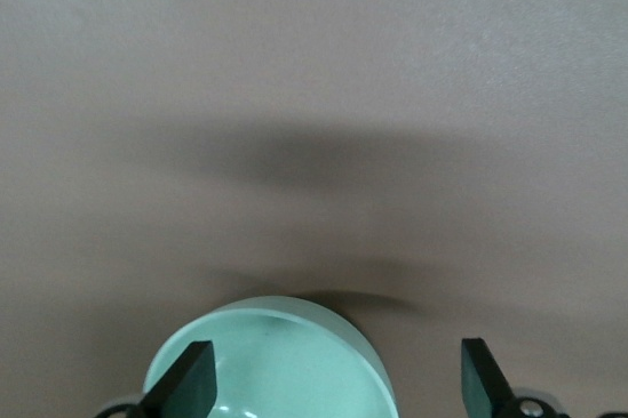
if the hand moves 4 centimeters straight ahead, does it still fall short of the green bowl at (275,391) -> Yes
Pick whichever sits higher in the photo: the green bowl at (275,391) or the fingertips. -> The fingertips
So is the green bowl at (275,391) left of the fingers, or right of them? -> Left
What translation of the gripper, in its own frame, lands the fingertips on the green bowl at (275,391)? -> Left 4.5 centimeters, then down 7.6 centimeters, then forward 9.6 centimeters
